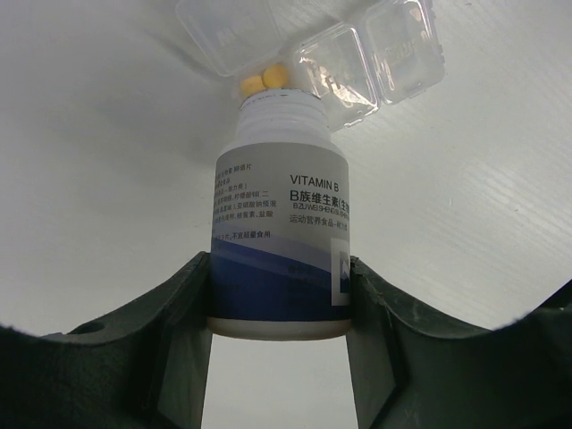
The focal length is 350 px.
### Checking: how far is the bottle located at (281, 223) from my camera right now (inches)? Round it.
about 4 in

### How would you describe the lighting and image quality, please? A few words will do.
Dim, slightly soft and grainy.

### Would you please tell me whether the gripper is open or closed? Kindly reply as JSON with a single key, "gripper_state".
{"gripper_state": "closed around an object"}

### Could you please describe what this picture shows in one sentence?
A white vitamin B bottle with a grey and blue label sits between two black gripper fingers, with a clear plastic pill box and a couple of yellow pills near its top on a pale surface.

